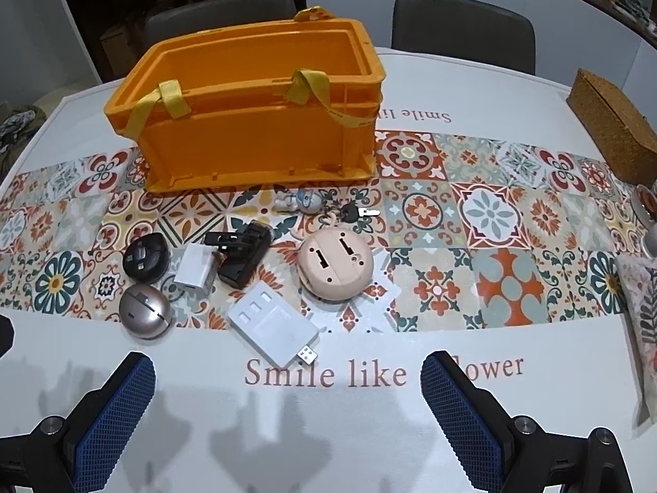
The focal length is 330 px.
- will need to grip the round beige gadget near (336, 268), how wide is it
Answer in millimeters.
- It measures about 70 millimeters.
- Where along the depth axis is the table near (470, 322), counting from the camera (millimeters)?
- 288 millimeters from the camera.
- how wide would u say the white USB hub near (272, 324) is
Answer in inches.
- Maybe 2 inches.
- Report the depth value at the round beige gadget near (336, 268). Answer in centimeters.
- That's 29 centimeters.
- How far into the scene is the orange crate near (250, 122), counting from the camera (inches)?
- Looks like 12 inches.
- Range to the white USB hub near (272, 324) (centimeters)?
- I'd say 29 centimeters.
